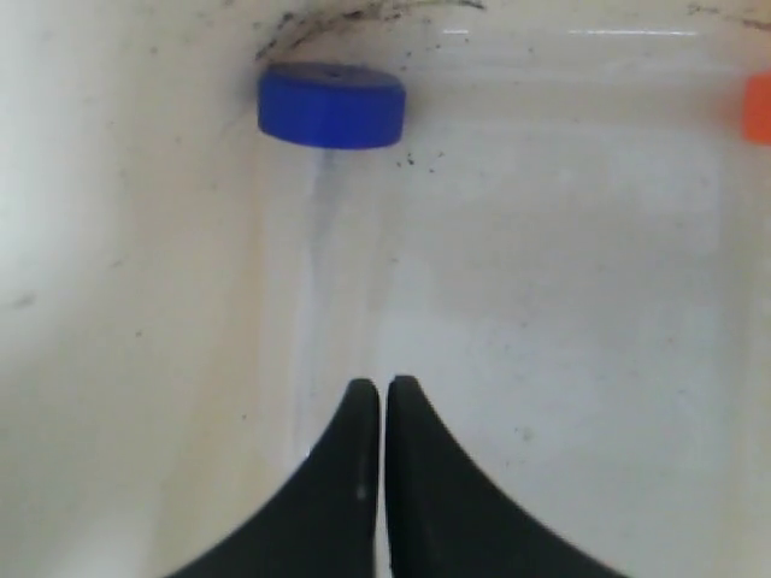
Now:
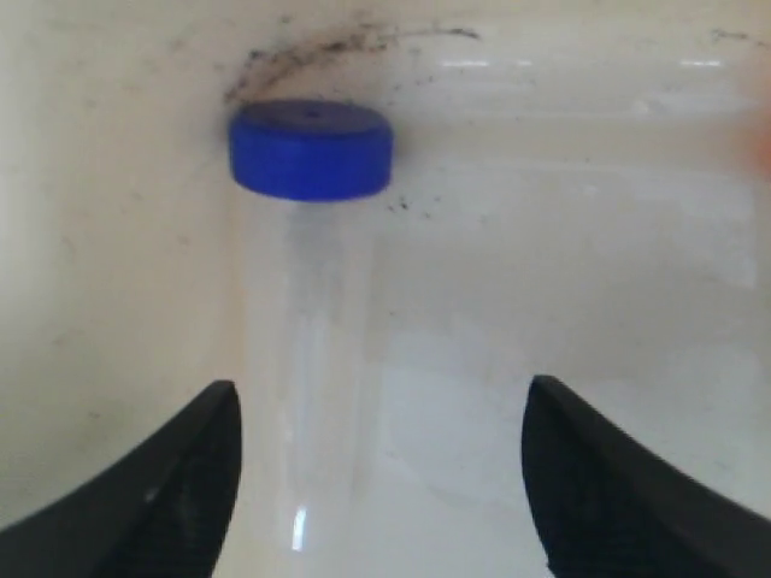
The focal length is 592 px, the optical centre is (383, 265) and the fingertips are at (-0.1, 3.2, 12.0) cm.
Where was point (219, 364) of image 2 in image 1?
[240, 307]
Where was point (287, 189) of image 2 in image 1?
[311, 136]
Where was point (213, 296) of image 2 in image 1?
[237, 241]
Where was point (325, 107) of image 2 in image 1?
[343, 70]
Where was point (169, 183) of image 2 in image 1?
[206, 130]
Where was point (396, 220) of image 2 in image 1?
[403, 175]
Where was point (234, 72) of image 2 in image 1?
[267, 32]
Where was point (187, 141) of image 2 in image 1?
[223, 93]
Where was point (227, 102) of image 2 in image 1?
[257, 61]
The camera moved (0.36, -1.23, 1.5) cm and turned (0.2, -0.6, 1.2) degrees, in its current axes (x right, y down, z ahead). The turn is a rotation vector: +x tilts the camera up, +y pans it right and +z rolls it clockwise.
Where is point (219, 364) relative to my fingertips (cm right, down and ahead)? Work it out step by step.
In image 1: (240, 307)
Lens distortion: small
Without the rotation = (240, 307) rotated by (-0.2, 0.6, -1.2) degrees = (247, 312)
Disparity in y = 312 - 364 = -52 px
Pixels from centre = 312 - 265 = 47 px
Depth = (focal length · move down - pixels from centre · move ahead) / disparity = (592 · (-1.23) - 47 · 1.5) / (-52) = (-728.16 - 70.5) / (-52) = -798.66 / (-52) = 15.4 cm
Right of the camera = (x - centre x) · depth / focal length = (219 - 383) · 15.4 / 592 = -4.3 cm
Down from the camera = (y - centre y) · depth / focal length = (364 - 265) · 15.4 / 592 = 2.6 cm
From the fingertips = (right, down, depth) - fingertips = (-4.3, 2.6, 15.4) - (-0.1, 3.2, 12.0) = (-4.2, -0.6, 3.4) cm
Would the fingertips close on that exact spot? no
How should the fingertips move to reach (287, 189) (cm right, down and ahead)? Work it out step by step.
In image 1: (311, 136)
Lens distortion: small
Without the rotation = (311, 136) rotated by (-0.2, 0.6, -1.2) degrees = (315, 140)
Disparity in y = 140 - 189 = -49 px
Pixels from centre = 140 - 265 = -125 px
Depth = (focal length · move down - pixels from centre · move ahead) / disparity = (592 · (-1.23) - (-125) · 1.5) / (-49) = (-728.16 - (-187.5)) / (-49) = -540.66 / (-49) = 11.0 cm
Right of the camera = (x - centre x) · depth / focal length = (287 - 383) · 11.0 / 592 = -1.8 cm
Down from the camera = (y - centre y) · depth / focal length = (189 - 265) · 11.0 / 592 = -1.4 cm
From the fingertips = (right, down, depth) - fingertips = (-1.8, -1.4, 11.0) - (-0.1, 3.2, 12.0) = (-1.7, -4.6, -1.0) cm
Would the fingertips close on that exact spot? no
